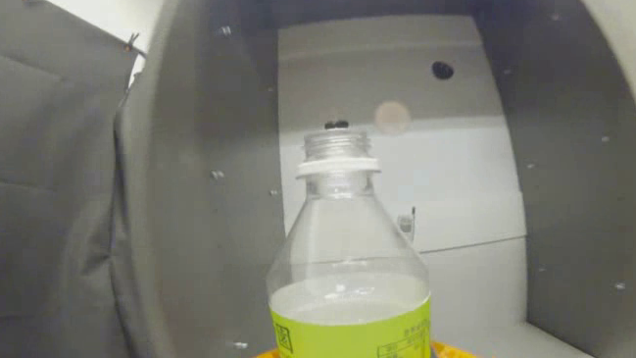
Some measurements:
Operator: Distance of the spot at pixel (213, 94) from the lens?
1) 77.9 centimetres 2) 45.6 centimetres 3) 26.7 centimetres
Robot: 3
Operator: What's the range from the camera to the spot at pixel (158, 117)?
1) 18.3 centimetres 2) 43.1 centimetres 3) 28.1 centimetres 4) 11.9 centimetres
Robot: 1
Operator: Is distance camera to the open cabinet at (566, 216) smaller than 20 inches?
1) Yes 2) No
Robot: 1
